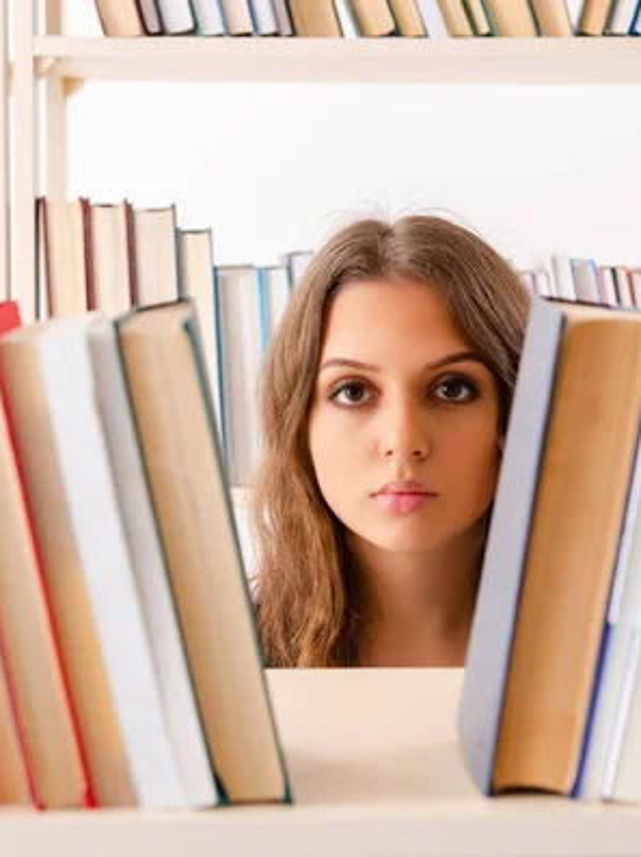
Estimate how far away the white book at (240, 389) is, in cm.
210.4
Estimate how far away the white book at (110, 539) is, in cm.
57.6
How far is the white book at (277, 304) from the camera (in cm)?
209.7
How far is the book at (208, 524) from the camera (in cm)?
58.9
